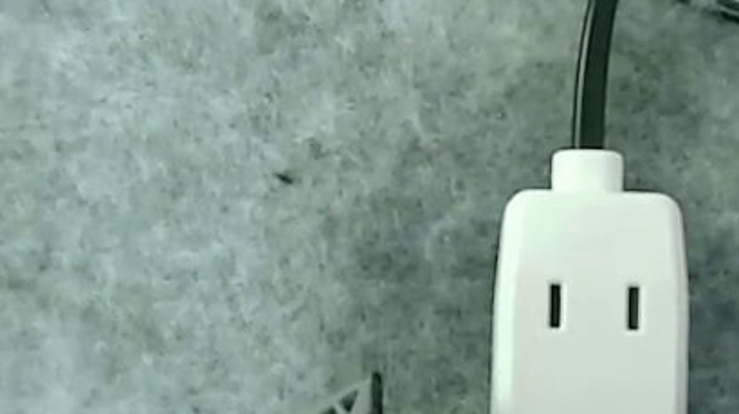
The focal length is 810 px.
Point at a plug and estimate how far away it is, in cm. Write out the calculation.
Pixel: (590, 305)
Opposite edges: (494, 327), (687, 330)
Size in pixels = sqrt((687 - 494)^2 + (330 - 327)^2) = 193 px
Real size: about 2.8 cm
Distance from the camera = focal length * real size / size in pixels = 810 * 2.8 / 193 = 11.8 cm
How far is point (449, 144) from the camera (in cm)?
14.6
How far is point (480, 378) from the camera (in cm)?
14.4
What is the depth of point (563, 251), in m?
0.12
